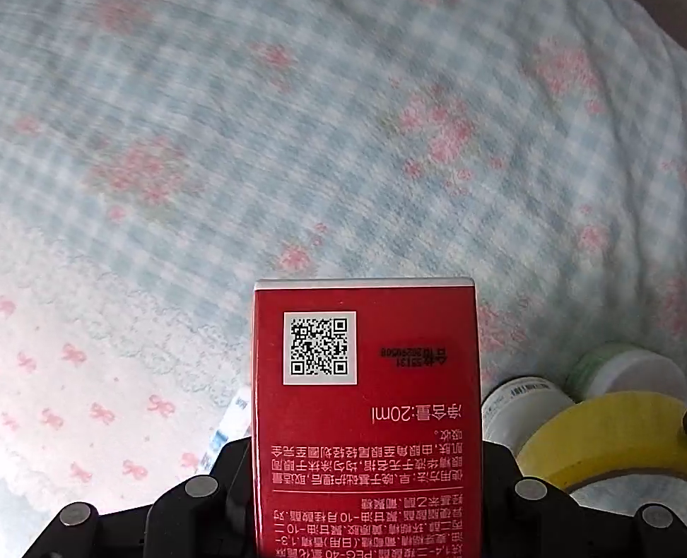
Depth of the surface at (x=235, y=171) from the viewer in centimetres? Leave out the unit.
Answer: 22.1
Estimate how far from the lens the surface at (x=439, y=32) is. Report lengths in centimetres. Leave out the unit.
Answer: 22.0
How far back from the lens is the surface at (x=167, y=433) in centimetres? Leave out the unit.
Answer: 22.3
